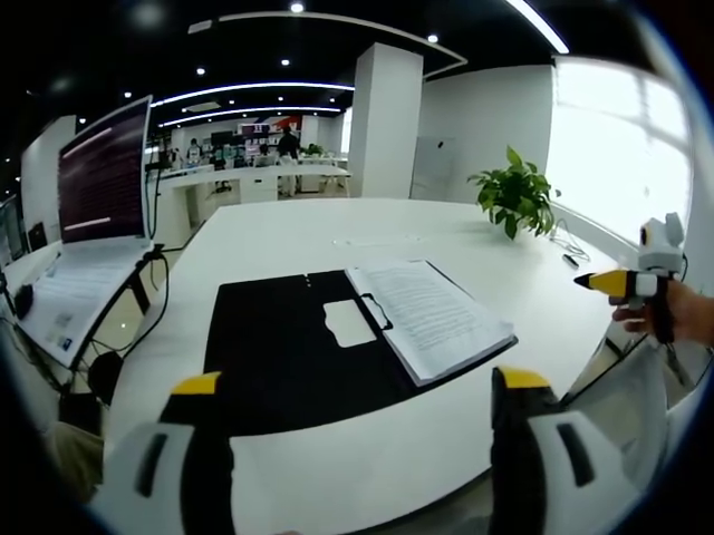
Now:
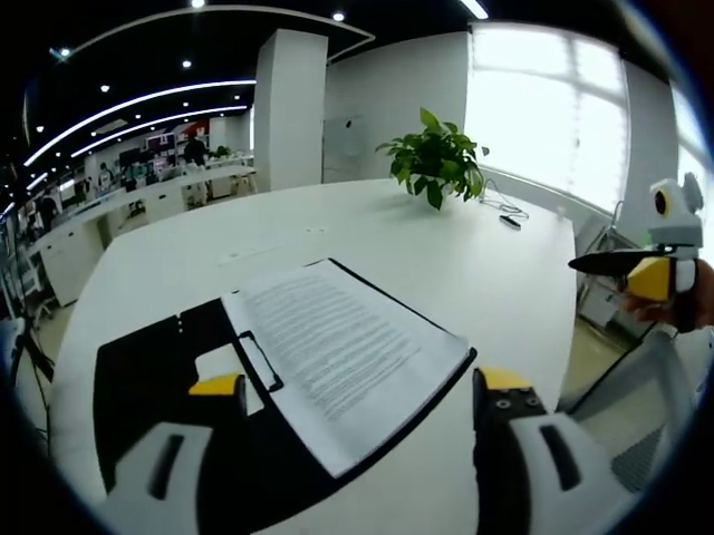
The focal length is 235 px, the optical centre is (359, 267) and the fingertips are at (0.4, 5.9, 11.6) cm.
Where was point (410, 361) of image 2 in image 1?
[475, 330]
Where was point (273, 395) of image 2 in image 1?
[386, 331]
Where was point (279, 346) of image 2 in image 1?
[392, 305]
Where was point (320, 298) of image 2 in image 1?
[420, 283]
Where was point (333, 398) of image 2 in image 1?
[425, 338]
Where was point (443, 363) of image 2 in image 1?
[495, 337]
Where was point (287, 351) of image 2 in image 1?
[397, 308]
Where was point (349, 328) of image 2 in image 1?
[440, 304]
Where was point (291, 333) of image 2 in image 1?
[401, 299]
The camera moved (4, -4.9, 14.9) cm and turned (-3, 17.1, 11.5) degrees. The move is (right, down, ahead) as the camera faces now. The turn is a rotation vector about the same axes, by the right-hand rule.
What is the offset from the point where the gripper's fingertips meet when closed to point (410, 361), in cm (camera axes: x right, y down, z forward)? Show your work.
Match in image 1: (475, 330)
Lens distortion: significant, but it mostly cancels in the depth
Without the rotation = (475, 330) rotated by (3, -17.1, -11.5) degrees = (404, 296)
Shift in y = 296 - 361 = -65 px
Pixels from centre = 296 - 267 = 29 px
Depth = (focal length * move down - pixels from centre * move ahead) / shift = (235 * (-4.9) - 29 * 14.9) / (-65) = (-1151.5 - 432.1) / (-65) = -1583.6 / (-65) = 24.4 cm
Right of the camera: about 5.7 cm
Down from the camera: about 10.5 cm
From the fingertips = (right, down, depth) - fingertips = (5.7, 10.5, 24.4) - (0.4, 5.9, 11.6) = (5.3, 4.6, 12.8) cm
Between the fingers? no
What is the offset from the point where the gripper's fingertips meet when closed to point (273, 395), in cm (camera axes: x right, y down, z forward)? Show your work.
Match in image 1: (386, 331)
Lens distortion: too large to triangulate
Estimated depth: about 19.7 cm
Right of the camera: about -8.5 cm
Down from the camera: about 12.7 cm
From the fingertips = (right, down, depth) - fingertips = (-8.5, 12.7, 19.7) - (0.4, 5.9, 11.6) = (-8.9, 6.8, 8.1) cm
Between the fingers? no
